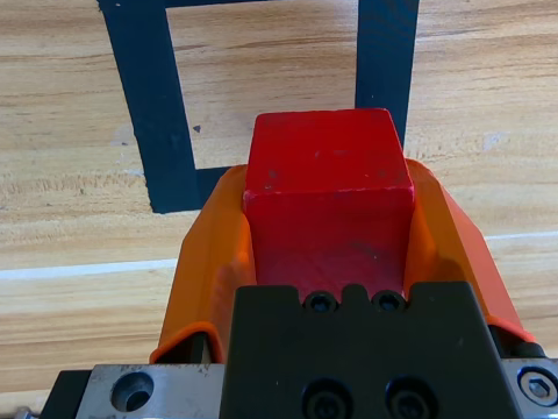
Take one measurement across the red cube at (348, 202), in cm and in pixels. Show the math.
Real size ~ 4.0 cm
Endpoints: (243, 207), (415, 200)
Apparent size = sqrt((415 - 243)**2 + (207 - 200)**2) = 172 px
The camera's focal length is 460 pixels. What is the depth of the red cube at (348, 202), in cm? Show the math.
Depth = focal length * real size / apparent size = 460 * 4.0 / 172 = 10.7 cm
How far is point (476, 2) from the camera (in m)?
0.15
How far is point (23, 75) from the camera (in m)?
0.15
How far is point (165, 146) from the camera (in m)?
0.17
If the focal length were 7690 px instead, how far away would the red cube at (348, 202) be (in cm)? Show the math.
Depth = focal length * real size / apparent size = 7690 * 4.0 / 172 = 178.8 cm
